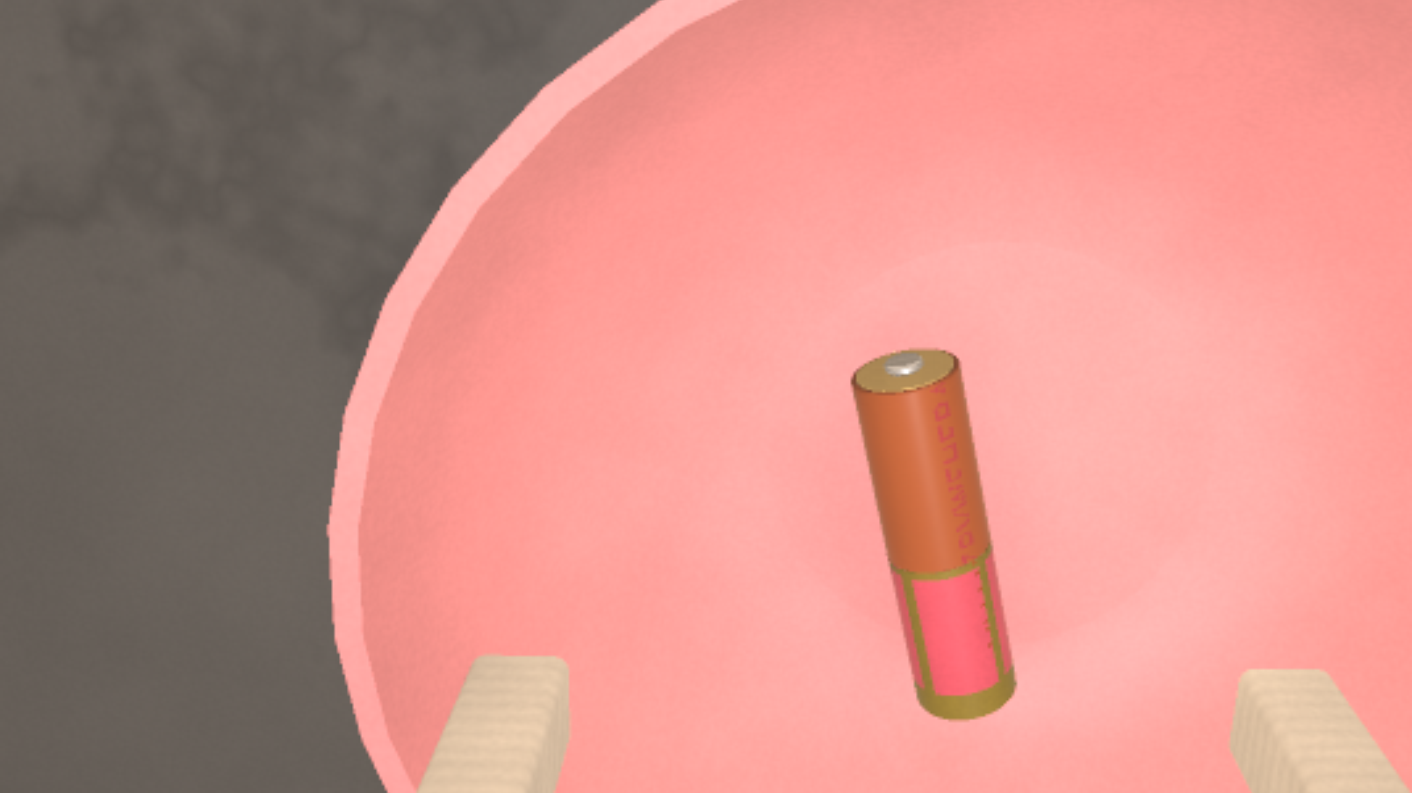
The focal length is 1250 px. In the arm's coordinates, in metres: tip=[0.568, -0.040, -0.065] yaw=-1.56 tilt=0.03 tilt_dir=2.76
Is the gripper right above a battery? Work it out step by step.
Battery: at (936, 530)
Spot straight below the gripper: (889, 560)
Error right in the picture ≈ 0.005 m
Error up in the picture ≈ 0.007 m
Picture right, in the arm's axes = (cos(yaw), sin(yaw)) = (cos(-1.56), sin(-1.56)) = (0.011, -1.000)
Picture up, in the arm's axes = (-sin(yaw), cos(yaw)) = (1.000, 0.011)
Move = error right × picture right + error up × picture up = 0.005 × (0.011, -1.000) + 0.007 × (1.000, 0.011) = (0.007, -0.005) m
Target = tip + move = (0.568, -0.040) + (0.007, -0.005) = (0.575, -0.045) m
Length of the move = √(0.007² + (-0.005)²) = 0.009 m
Lined up (within 0.02 m)? 0.009 < 0.02, so yes
